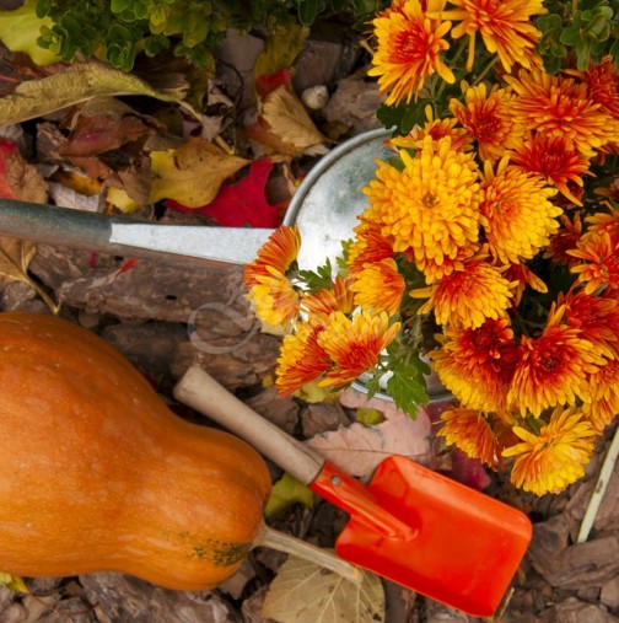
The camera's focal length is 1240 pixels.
Measure the width of the red plastic shovel from the image.
Around 7.2 cm.

Is the yellow chrysanthemum flower near x=428, y=202's width bigger than 10 cm?
No.

Compare the red leaf near x=241, y=200 with the yellow chrysanthemum flower near x=428, y=202: which one is closer to the camera?
The yellow chrysanthemum flower.

For the log: distance between the red plastic shovel near x=393, y=511 and the yellow chrysanthemum flower near x=428, y=202?
Around 32.6 cm.

How long is the red plastic shovel, measured along its longest visible side?
Around 23.9 cm.

